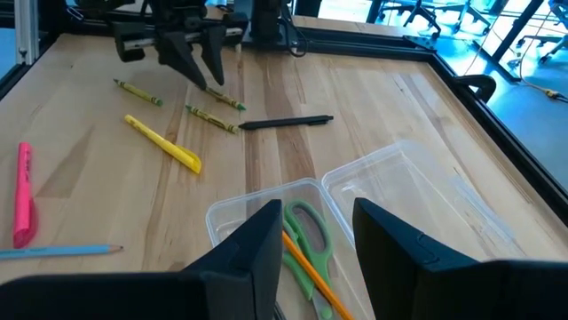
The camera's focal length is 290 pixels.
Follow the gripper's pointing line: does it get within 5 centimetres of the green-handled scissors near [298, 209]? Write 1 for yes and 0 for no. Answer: 0
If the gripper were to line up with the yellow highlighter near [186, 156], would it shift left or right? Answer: Left
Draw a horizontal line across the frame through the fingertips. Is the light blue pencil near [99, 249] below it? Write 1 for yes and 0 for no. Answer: 1
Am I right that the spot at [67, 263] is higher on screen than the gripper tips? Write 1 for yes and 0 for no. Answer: 0
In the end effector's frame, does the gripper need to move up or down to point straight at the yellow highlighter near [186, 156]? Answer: Down
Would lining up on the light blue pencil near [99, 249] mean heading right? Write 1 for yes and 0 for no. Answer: 0
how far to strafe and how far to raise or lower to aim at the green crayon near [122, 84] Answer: Left: 25.9 centimetres / up: 1.5 centimetres
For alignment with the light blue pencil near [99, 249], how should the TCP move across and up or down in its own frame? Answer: Left: 18.7 centimetres / down: 11.3 centimetres
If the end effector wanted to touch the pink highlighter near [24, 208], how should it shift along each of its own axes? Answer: Left: 26.4 centimetres / down: 8.1 centimetres / forward: 14.4 centimetres
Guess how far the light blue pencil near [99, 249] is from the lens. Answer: Approx. 26.5 centimetres
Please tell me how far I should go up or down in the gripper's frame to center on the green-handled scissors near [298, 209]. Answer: Down: 10.7 centimetres
